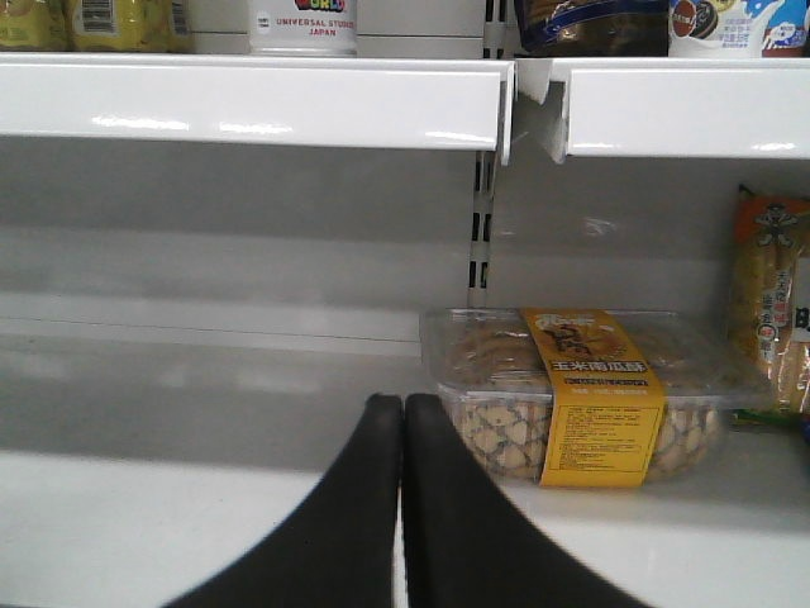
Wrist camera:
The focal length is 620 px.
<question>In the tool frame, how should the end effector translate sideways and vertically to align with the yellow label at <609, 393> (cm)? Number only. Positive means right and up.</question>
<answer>+13.8, -14.5</answer>
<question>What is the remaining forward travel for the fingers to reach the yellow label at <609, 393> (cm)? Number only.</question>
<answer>25.7</answer>
